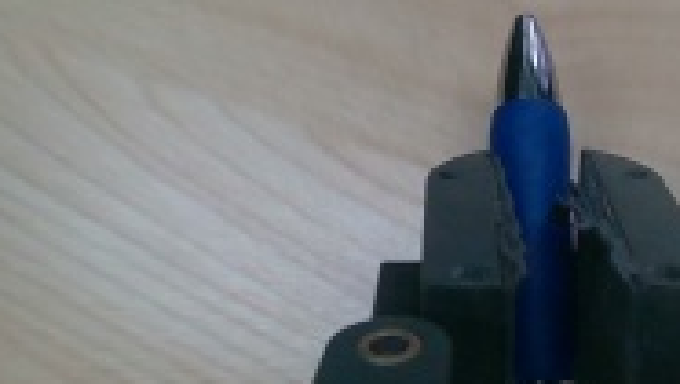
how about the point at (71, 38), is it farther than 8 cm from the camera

yep

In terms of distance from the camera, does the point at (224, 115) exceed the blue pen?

yep

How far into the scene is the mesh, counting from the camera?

I can't spot any mesh.

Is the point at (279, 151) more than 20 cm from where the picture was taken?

nope

